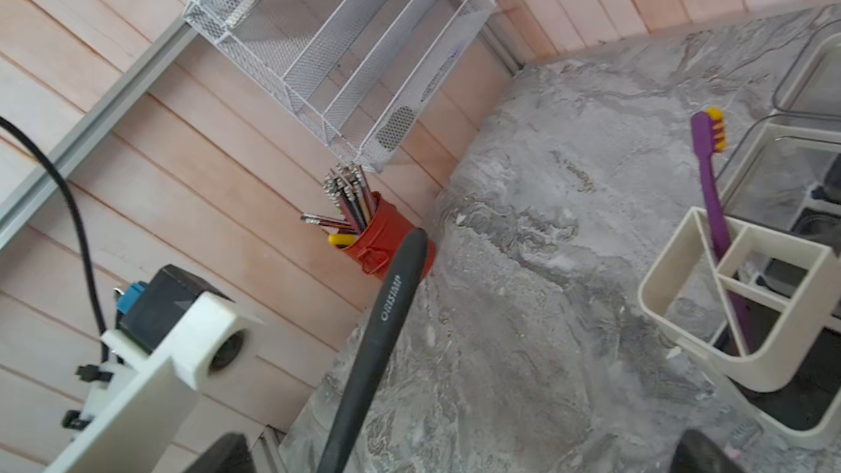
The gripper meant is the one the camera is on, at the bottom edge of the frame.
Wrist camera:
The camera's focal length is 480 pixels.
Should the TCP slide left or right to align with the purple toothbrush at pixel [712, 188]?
It's right for the purple toothbrush at pixel [712, 188].

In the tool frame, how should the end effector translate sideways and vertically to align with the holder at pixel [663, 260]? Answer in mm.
Aligning the claw with the holder at pixel [663, 260] in the gripper's frame takes 126 mm right and 87 mm down.

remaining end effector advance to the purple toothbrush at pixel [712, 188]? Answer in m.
Approx. 0.194 m.

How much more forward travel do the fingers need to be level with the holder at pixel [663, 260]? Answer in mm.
That'd be 194 mm.

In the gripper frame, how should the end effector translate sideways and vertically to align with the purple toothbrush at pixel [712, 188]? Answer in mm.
Move the gripper 147 mm right and 39 mm down.

